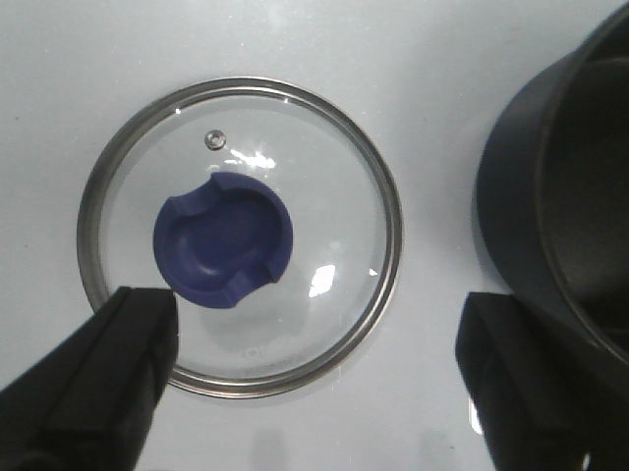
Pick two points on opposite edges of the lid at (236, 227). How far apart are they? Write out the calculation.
True span ≈ 17.4 cm
Endpoints: (128, 122), (356, 343)
Span in pixels = √((356 - 128)² + (343 - 122)²) = 318 px
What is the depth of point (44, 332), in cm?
26.7
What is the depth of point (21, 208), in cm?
26.7
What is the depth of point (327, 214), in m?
0.269
